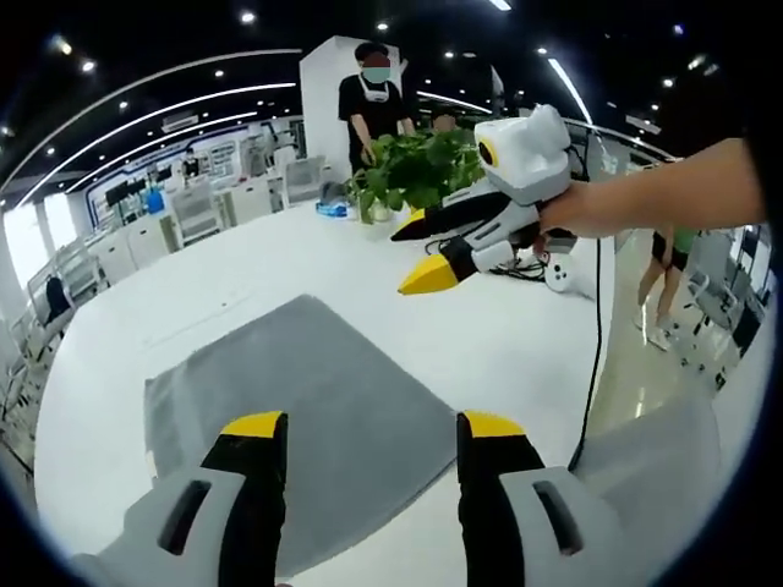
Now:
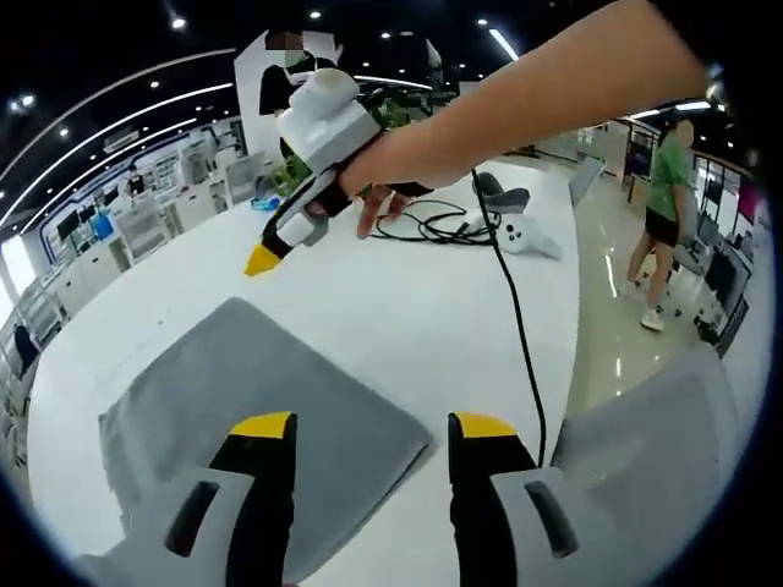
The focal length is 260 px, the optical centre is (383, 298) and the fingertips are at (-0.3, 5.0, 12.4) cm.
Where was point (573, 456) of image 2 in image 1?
[588, 468]
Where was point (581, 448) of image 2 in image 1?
[596, 461]
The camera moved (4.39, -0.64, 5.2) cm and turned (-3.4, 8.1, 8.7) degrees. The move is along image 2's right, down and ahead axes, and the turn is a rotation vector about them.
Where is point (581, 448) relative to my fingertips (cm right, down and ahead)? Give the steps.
Same point in image 1: (596, 461)
Lens distortion: too large to triangulate
Estimated depth ≈ 16.2 cm
Right of the camera ≈ 19.1 cm
Down from the camera ≈ 14.5 cm
From the fingertips = (right, down, depth) − fingertips = (19.1, 14.5, 16.2) − (-0.3, 5.0, 12.4) = (19.4, 9.5, 3.8) cm
Between the fingers? no
